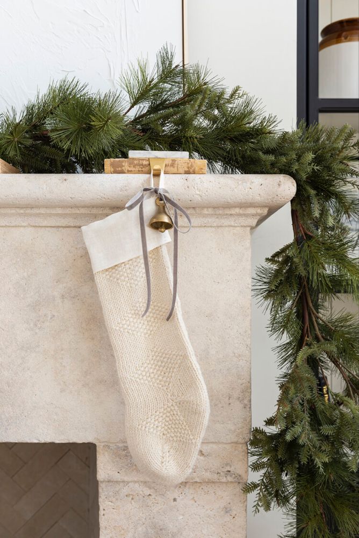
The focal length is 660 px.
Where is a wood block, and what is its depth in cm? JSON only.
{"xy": [145, 168], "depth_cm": 124.2}
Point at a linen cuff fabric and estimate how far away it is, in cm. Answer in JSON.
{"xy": [121, 236], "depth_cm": 121.2}
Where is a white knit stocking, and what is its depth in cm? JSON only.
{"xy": [155, 368], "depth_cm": 122.2}
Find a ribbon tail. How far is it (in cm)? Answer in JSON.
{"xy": [145, 256], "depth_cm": 118.9}
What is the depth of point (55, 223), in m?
1.29
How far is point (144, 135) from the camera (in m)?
1.37
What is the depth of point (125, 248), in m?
1.21
